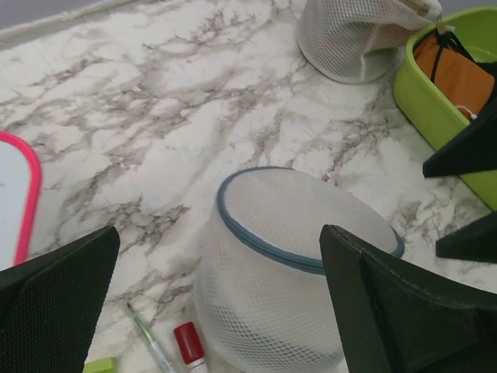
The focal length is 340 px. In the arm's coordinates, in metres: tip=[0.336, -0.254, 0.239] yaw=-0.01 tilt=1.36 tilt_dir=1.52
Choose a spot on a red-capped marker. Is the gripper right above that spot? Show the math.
Red-capped marker: at (185, 332)
Going straight down, the gripper lands at: (192, 304)
Error right in the image ≈ -0.006 m
Error up in the image ≈ -0.025 m
Image right, in the arm's axes = (cos(yaw), sin(yaw)) = (cos(-0.01), sin(-0.01)) = (1.000, -0.010)
Image up, in the arm's axes = (-sin(yaw), cos(yaw)) = (0.010, 1.000)
Move = error right × image right + error up × image up = -0.006 × (1.000, -0.010) + (-0.025) × (0.010, 1.000) = (-0.006, -0.025) m
Goal = tip + move = (0.336, -0.254) + (-0.006, -0.025) = (0.330, -0.279) m
Length of the move = √((-0.006)² + (-0.025)²) = 0.026 m
Lined up (within 0.02 m)? 0.026 ≥ 0.02, so no
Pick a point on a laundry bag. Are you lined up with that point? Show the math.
Laundry bag: at (260, 287)
Going straight down, the gripper lands at: (192, 304)
Error right in the image ≈ 0.050 m
Error up in the image ≈ 0.002 m
Image right, in the arm's axes = (cos(yaw), sin(yaw)) = (cos(-0.01), sin(-0.01)) = (1.000, -0.010)
Image up, in the arm's axes = (-sin(yaw), cos(yaw)) = (0.010, 1.000)
Move = error right × image right + error up × image up = 0.050 × (1.000, -0.010) + 0.002 × (0.010, 1.000) = (0.050, 0.002) m
Goal = tip + move = (0.336, -0.254) + (0.050, 0.002) = (0.386, -0.252) m
Length of the move = √(0.050² + 0.002²) = 0.050 m
Lined up (within 0.02 m)? 0.050 ≥ 0.02, so no
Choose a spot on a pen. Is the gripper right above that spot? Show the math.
Pen: at (158, 351)
Going straight down, the gripper lands at: (192, 304)
Error right in the image ≈ -0.030 m
Error up in the image ≈ -0.041 m
Image right, in the arm's axes = (cos(yaw), sin(yaw)) = (cos(-0.01), sin(-0.01)) = (1.000, -0.010)
Image up, in the arm's axes = (-sin(yaw), cos(yaw)) = (0.010, 1.000)
Move = error right × image right + error up × image up = -0.030 × (1.000, -0.010) + (-0.041) × (0.010, 1.000) = (-0.030, -0.041) m
Goal = tip + move = (0.336, -0.254) + (-0.030, -0.041) = (0.306, -0.295) m
Length of the move = √((-0.030)² + (-0.041)²) = 0.051 m
Lined up (within 0.02 m)? 0.051 ≥ 0.02, so no
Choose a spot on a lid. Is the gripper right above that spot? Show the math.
Lid: at (276, 203)
Going straight down, the gripper lands at: (192, 304)
Error right in the image ≈ 0.070 m
Error up in the image ≈ 0.081 m
Image right, in the arm's axes = (cos(yaw), sin(yaw)) = (cos(-0.01), sin(-0.01)) = (1.000, -0.010)
Image up, in the arm's axes = (-sin(yaw), cos(yaw)) = (0.010, 1.000)
Move = error right × image right + error up × image up = 0.070 × (1.000, -0.010) + 0.081 × (0.010, 1.000) = (0.071, 0.080) m
Goal = tip + move = (0.336, -0.254) + (0.071, 0.080) = (0.407, -0.174) m
Length of the move = √(0.071² + 0.080²) = 0.107 m
Lined up (within 0.02 m)? 0.107 ≥ 0.02, so no
